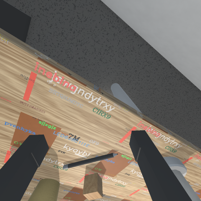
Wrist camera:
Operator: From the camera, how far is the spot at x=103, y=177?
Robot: 9.9in
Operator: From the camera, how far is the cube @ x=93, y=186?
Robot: 8.5in
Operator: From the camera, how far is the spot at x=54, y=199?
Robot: 8.7in
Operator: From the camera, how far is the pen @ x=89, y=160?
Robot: 8.1in
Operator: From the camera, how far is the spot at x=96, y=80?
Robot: 33.1in
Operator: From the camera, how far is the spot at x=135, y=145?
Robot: 3.4in
